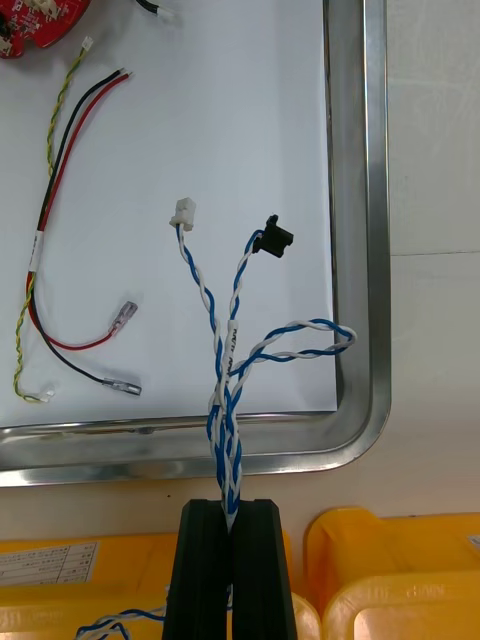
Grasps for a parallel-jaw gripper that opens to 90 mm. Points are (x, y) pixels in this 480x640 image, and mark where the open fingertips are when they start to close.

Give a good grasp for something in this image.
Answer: [[207, 238], [304, 286]]

